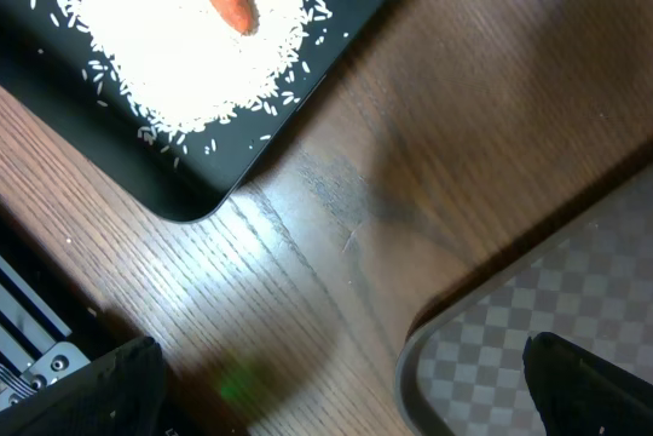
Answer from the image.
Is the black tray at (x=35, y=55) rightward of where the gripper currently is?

No

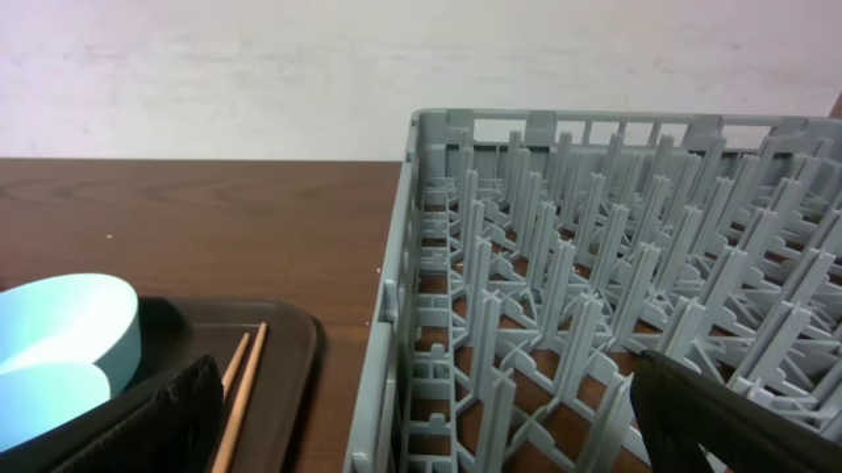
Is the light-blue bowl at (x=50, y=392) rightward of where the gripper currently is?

No

